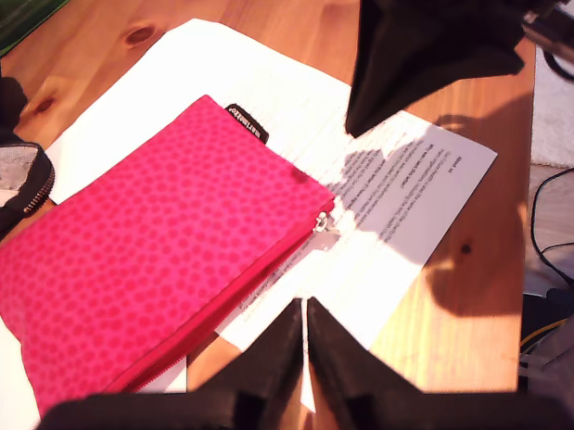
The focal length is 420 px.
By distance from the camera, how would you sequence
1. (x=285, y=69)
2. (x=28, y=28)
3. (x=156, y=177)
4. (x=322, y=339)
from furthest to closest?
1. (x=28, y=28)
2. (x=285, y=69)
3. (x=156, y=177)
4. (x=322, y=339)

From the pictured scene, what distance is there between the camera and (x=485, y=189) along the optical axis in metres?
0.28

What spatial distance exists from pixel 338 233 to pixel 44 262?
0.18 meters

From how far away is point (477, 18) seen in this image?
171 millimetres

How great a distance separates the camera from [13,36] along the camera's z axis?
41.5 centimetres

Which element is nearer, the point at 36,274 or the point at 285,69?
the point at 36,274

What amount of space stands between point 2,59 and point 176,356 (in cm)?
36.5

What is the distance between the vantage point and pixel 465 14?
169 millimetres

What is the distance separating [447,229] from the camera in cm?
27.0

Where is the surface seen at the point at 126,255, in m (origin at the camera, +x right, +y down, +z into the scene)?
(-0.093, 0.023, 0.245)

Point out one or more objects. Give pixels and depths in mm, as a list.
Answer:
- silver slider (321, 223): 260 mm
- red-pink zip bag (153, 250): 246 mm

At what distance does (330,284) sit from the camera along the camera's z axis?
263 millimetres

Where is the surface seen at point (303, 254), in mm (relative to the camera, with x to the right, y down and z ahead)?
(11, 26, 276)

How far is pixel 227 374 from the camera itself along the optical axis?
0.281ft

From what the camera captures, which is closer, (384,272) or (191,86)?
(384,272)

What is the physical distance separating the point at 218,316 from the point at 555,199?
1063 millimetres

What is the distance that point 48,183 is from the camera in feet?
1.07

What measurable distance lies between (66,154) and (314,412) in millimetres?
275
